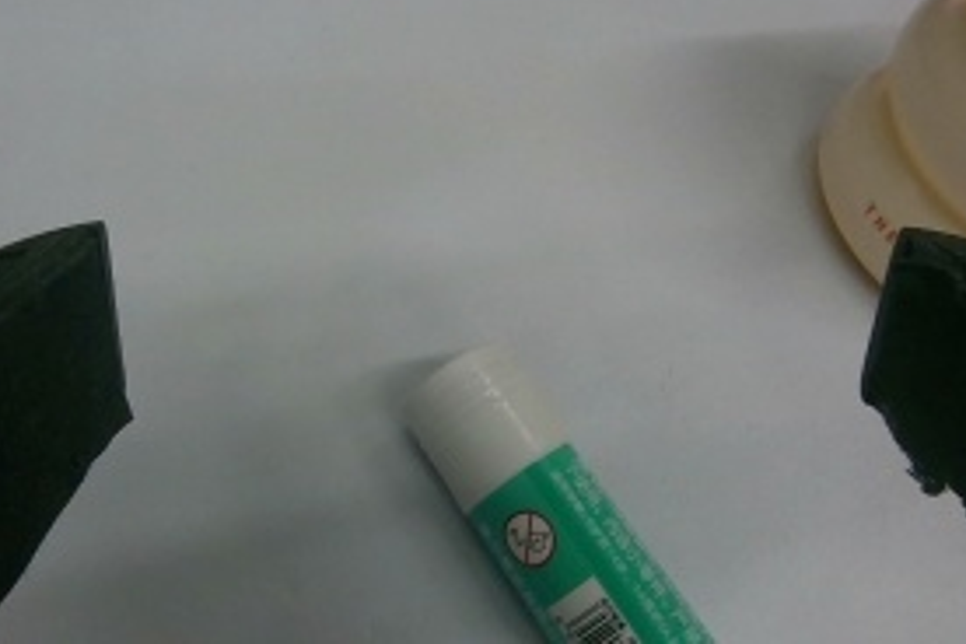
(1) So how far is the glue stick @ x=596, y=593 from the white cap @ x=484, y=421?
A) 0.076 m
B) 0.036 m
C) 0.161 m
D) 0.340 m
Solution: B
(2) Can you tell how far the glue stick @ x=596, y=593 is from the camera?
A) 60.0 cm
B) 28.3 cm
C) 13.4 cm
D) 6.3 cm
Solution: C
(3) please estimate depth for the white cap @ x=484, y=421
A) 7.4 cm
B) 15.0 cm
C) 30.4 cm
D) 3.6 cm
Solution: B
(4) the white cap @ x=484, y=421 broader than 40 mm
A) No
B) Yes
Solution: A
